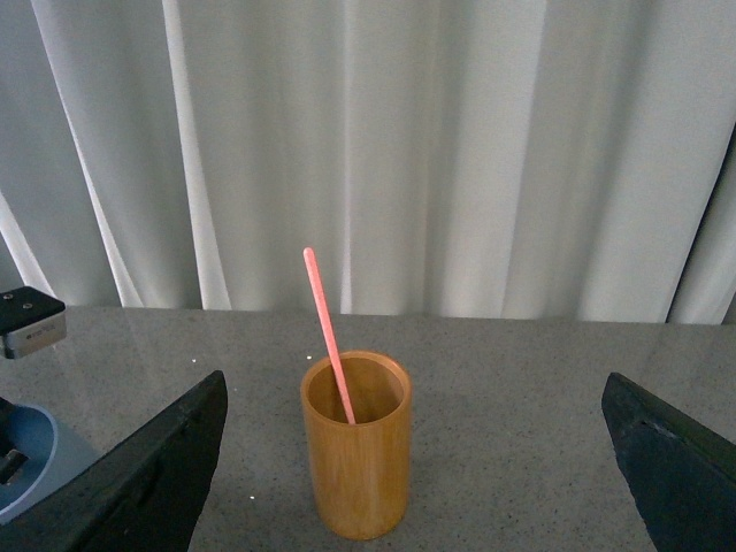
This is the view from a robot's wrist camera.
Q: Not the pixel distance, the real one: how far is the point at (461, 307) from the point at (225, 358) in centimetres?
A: approx. 32.6cm
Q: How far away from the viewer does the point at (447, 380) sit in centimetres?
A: approx. 53.6cm
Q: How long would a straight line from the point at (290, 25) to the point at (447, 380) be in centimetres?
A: approx. 43.2cm
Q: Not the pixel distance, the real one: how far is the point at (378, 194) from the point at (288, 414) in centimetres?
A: approx. 27.6cm
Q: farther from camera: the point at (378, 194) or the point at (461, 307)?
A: the point at (461, 307)
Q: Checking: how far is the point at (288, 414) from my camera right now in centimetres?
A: approx. 48.8cm
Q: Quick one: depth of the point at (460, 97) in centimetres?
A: approx. 51.0cm
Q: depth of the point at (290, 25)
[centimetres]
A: approx. 49.0cm
